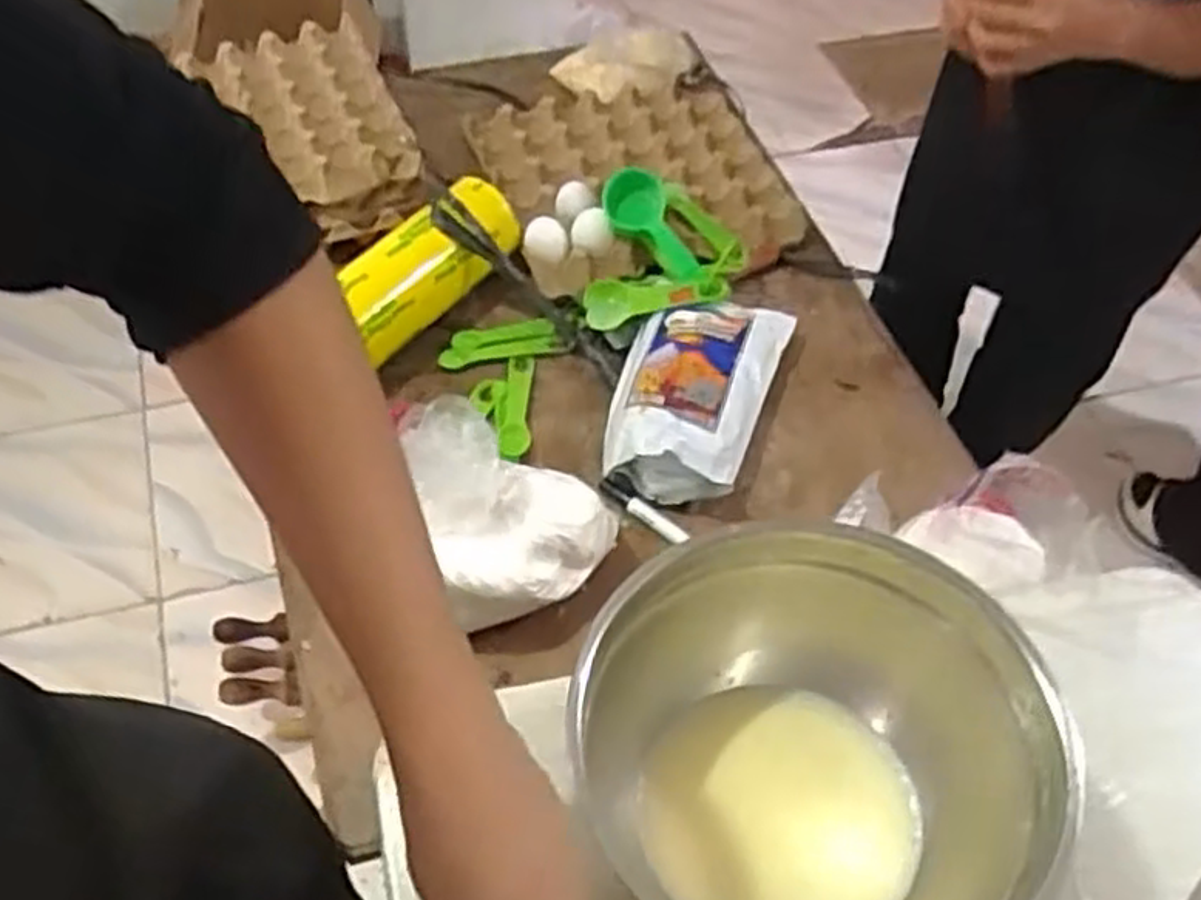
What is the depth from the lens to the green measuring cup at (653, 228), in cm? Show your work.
Edge pixels: (607, 180), (700, 268)
Actual span across the view ~ 12.4 cm
Apparent span = sqrt((700 - 607)**2 + (268 - 180)**2) = 128 px
Focal length ~ 1010 px
Distance from the camera = focal length * actual span / apparent span = 1010 * 12.4 / 128 = 97.8 cm
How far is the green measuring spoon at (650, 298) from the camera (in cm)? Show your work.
Edge pixels: (581, 308), (729, 295)
Actual span across the view ~ 14.2 cm
Apparent span = sqrt((729 - 581)**2 + (308 - 295)**2) = 149 px
Distance from the camera = focal length * actual span / apparent span = 1010 * 14.2 / 149 = 96.3 cm
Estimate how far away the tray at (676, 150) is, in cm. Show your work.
Edge pixels: (468, 124), (809, 220)
Actual span across the view ~ 38.2 cm
Apparent span = sqrt((809 - 468)**2 + (220 - 124)**2) = 354 px
Distance from the camera = focal length * actual span / apparent span = 1010 * 38.2 / 354 = 109.0 cm
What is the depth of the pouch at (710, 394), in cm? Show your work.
Edge pixels: (730, 305), (653, 503)
Actual span across the view ~ 19.2 cm
Apparent span = sqrt((730 - 653)**2 + (503 - 305)**2) = 212 px
Distance from the camera = focal length * actual span / apparent span = 1010 * 19.2 / 212 = 91.5 cm
